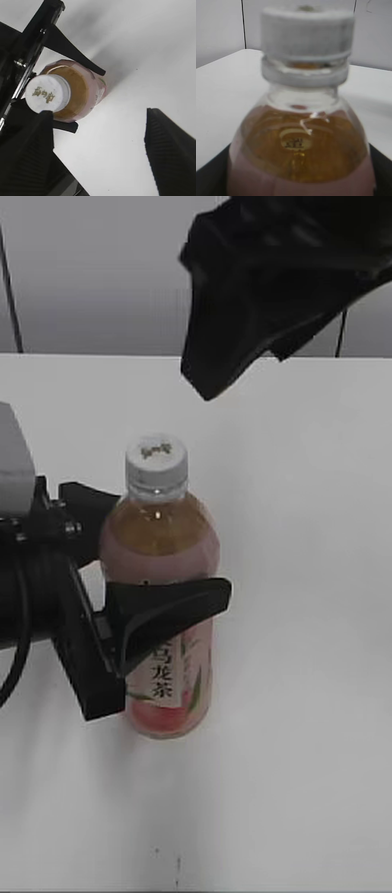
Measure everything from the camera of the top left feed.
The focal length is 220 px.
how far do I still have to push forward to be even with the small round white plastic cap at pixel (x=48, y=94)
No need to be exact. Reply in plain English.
Projected onto the approach axis, the distance from the fingertips to the small round white plastic cap at pixel (x=48, y=94) comes to 5 cm.
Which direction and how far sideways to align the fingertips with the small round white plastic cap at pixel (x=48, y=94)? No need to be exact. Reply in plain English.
Centering the tool tip on the small round white plastic cap at pixel (x=48, y=94) calls for a sideways translation of 4 cm to the left.
